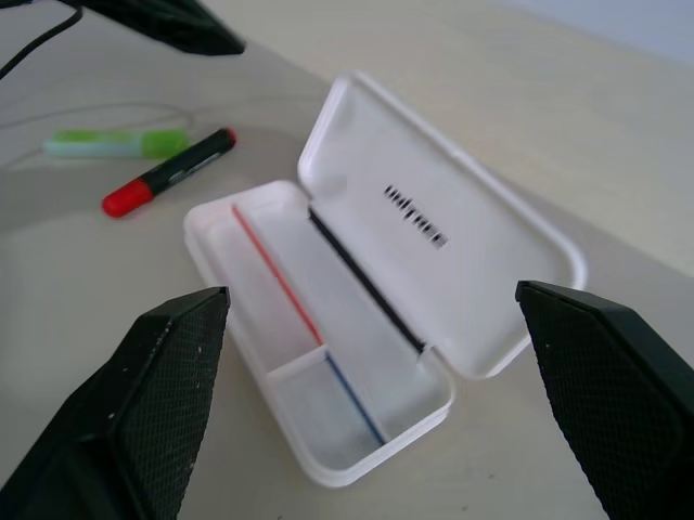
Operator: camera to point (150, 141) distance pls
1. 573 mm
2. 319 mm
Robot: 2.
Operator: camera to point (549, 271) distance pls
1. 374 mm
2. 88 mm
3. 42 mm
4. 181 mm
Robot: 4.
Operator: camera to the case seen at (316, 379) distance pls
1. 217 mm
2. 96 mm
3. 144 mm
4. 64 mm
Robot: 1.
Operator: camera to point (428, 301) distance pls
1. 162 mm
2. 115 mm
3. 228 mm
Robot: 3.
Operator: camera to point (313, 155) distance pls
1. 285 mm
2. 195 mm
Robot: 1.
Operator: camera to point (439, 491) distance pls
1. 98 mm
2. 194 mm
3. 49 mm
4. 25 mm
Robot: 2.
